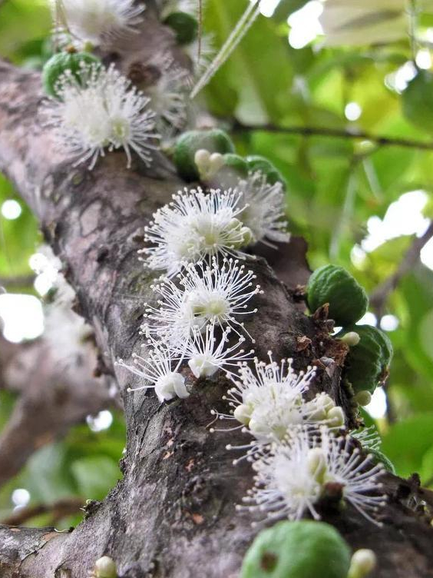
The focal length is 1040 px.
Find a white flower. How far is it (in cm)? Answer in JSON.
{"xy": [314, 476], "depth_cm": 23.1}
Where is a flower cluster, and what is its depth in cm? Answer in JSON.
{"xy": [298, 444], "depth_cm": 23.7}
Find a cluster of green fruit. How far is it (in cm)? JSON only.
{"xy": [345, 316], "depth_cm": 31.1}
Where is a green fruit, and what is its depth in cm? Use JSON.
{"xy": [368, 358], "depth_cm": 30.6}
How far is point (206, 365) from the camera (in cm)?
27.2
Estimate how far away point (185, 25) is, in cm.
45.0
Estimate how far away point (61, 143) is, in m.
0.371
